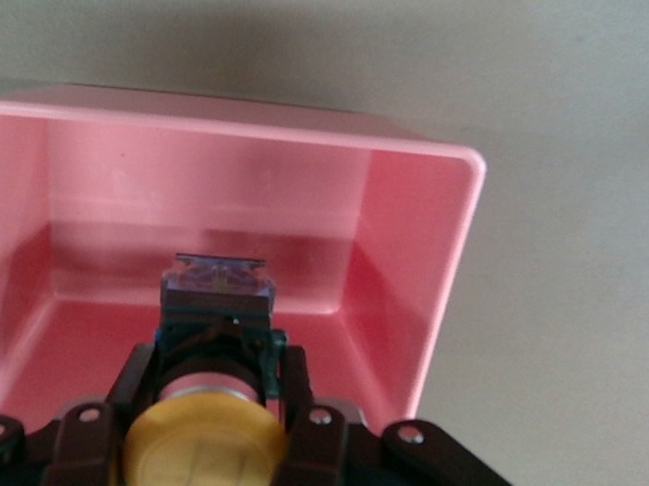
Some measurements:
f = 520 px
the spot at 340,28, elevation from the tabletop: 0 in.
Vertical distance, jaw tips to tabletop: 3 in.
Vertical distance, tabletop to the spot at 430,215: 2 in.
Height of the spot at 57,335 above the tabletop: 1 in.
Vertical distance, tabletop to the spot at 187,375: 4 in.
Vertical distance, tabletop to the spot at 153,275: 0 in.
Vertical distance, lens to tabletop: 8 in.
